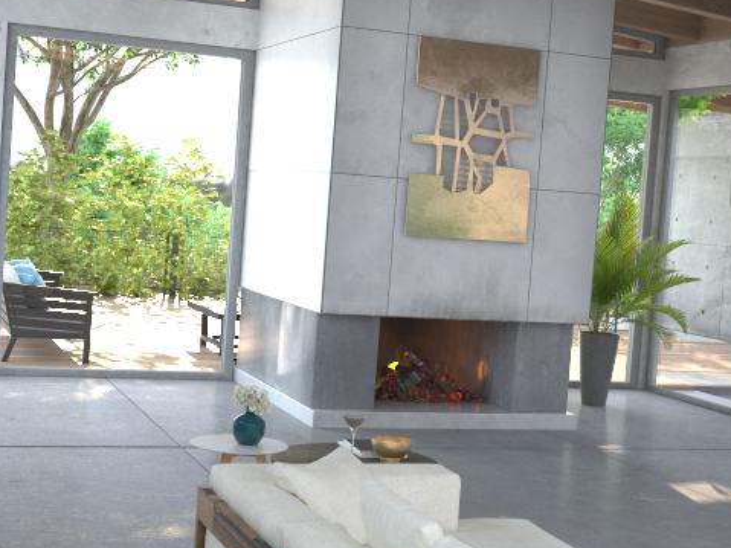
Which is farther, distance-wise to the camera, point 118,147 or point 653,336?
point 653,336

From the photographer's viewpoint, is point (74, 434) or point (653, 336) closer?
point (74, 434)

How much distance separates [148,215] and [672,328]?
4.73m

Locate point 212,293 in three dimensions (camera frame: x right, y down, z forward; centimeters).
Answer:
(-124, 16, 1099)

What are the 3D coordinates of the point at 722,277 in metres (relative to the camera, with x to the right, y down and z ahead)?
(3.01, 0.03, 11.36)

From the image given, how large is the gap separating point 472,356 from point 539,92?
7.09 ft

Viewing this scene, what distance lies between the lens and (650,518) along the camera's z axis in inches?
278

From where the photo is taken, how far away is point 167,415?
30.0ft

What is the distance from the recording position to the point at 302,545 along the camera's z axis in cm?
409

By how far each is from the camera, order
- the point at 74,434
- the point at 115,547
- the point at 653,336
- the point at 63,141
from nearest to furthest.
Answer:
the point at 115,547, the point at 74,434, the point at 63,141, the point at 653,336

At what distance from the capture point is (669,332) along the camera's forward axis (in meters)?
10.9

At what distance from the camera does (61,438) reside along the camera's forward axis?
26.5 ft

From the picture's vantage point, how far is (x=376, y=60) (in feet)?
29.7

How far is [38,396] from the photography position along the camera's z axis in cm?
957

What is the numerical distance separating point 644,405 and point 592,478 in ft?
11.4

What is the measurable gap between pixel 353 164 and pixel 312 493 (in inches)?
180

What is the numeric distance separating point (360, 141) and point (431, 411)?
1.95 meters

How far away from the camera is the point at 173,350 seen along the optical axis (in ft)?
35.8

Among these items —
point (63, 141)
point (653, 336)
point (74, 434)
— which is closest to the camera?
point (74, 434)

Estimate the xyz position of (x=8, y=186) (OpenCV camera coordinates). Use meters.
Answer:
(-2.72, -0.66, 10.34)

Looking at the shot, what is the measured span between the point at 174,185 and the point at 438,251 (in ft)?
8.48

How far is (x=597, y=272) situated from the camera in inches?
432

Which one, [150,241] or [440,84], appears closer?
[440,84]
